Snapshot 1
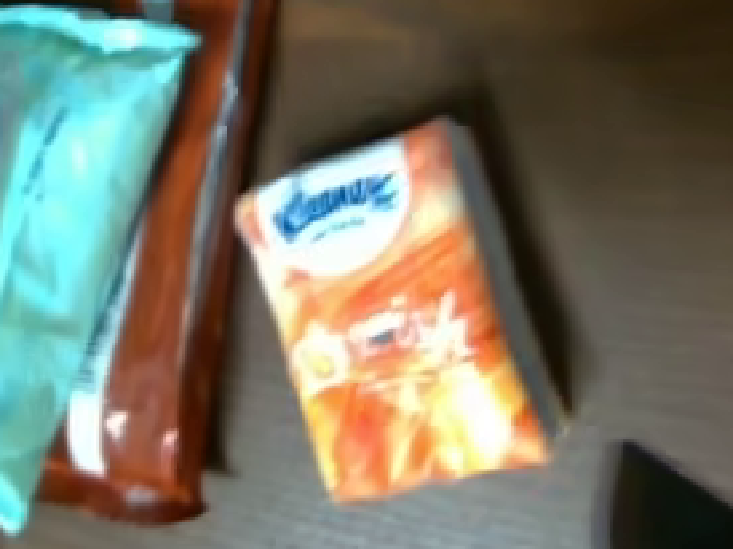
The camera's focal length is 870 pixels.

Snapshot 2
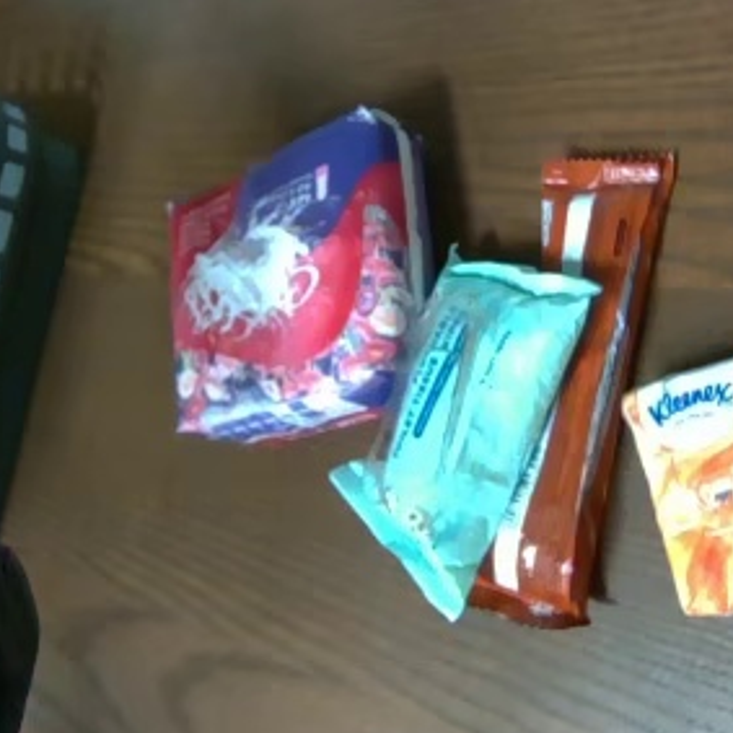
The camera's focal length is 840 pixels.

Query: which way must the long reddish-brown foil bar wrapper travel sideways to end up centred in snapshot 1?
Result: right
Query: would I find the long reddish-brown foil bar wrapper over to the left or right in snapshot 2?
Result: right
